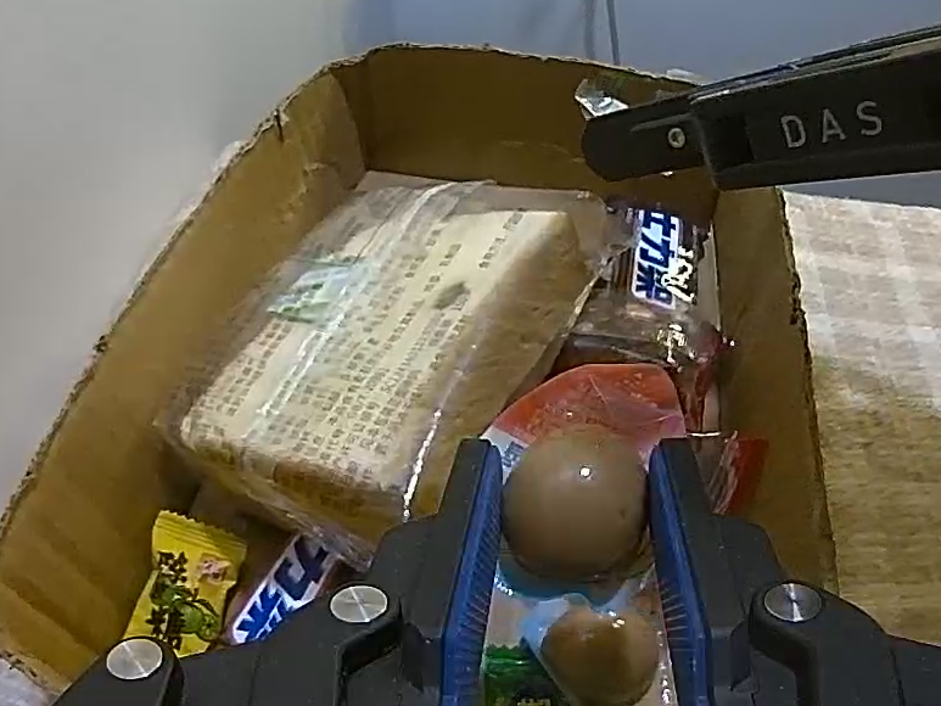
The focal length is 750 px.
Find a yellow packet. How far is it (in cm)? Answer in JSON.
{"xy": [194, 561], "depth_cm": 16.8}
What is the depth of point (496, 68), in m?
0.29
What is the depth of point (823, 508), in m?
0.15
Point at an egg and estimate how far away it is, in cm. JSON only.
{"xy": [572, 500], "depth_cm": 11.2}
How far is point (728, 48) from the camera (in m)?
0.71
